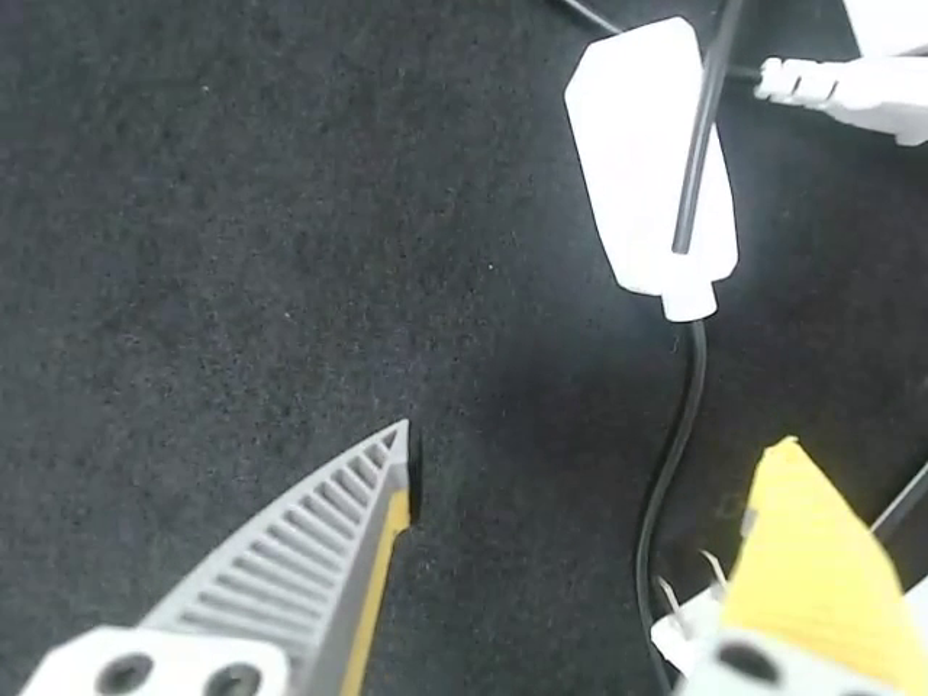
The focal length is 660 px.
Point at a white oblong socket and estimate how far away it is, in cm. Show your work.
Pixel: (653, 161)
Opposite edges: (622, 33), (687, 320)
Apparent size = √((687 − 622)² + (320 − 33)²) = 294 px
True size ≈ 5.7 cm
Distance from the camera = focal length × true size / apparent size = 660 × 5.7 / 294 = 12.8 cm
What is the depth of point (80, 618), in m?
0.163
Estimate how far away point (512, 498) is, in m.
0.157
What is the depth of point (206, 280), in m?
0.154
